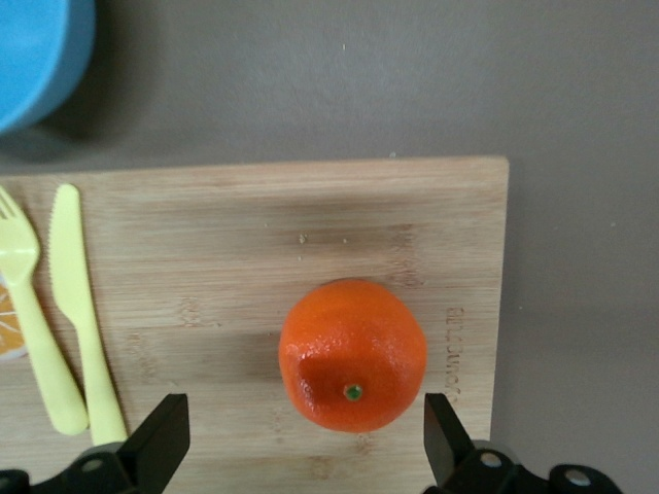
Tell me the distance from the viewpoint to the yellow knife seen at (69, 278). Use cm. 22.1 cm from the camera.
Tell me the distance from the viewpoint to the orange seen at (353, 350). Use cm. 17.6 cm from the camera.
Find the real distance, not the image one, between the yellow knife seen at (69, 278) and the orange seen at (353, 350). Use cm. Around 16.5 cm, point to point.
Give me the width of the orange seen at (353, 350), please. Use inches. 2.7 in wide.
